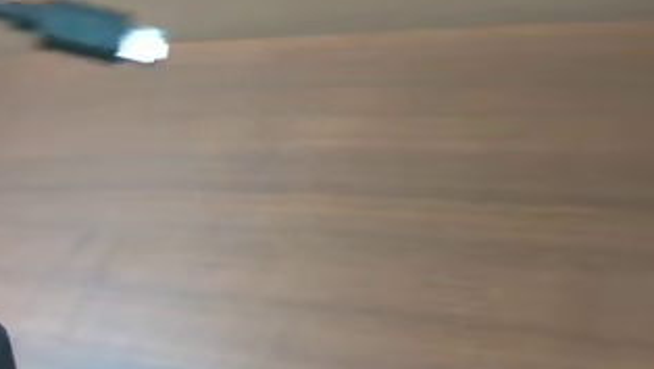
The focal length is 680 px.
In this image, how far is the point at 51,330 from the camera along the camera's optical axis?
1.584ft

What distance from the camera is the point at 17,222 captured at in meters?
0.590

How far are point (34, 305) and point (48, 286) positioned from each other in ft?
0.056

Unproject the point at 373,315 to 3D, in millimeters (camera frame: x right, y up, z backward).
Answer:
(29, -79, -421)

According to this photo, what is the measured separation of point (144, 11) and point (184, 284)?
1.312 ft

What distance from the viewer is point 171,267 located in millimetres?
499

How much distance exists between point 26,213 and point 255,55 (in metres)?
0.266

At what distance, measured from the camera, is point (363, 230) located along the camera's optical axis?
475 mm

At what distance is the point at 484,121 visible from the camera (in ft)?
1.730

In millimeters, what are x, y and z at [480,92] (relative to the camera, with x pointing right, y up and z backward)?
(128, 77, -556)

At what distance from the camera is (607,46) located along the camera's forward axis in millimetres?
557

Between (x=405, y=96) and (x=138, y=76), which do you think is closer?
(x=405, y=96)

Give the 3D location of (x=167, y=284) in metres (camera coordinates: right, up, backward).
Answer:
(-0.111, -0.069, -0.487)

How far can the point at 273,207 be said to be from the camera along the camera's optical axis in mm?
518

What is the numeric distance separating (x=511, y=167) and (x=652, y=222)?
0.336ft

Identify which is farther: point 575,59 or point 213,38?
point 213,38

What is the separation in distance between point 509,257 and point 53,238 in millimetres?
362

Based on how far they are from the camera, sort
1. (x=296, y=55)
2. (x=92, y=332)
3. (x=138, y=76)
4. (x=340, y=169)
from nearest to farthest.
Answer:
(x=92, y=332) < (x=340, y=169) < (x=296, y=55) < (x=138, y=76)

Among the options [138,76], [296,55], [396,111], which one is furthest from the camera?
[138,76]

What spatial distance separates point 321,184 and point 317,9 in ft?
0.818

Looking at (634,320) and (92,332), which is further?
(92,332)

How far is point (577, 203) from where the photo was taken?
442 millimetres

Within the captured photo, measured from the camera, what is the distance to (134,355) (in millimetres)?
447
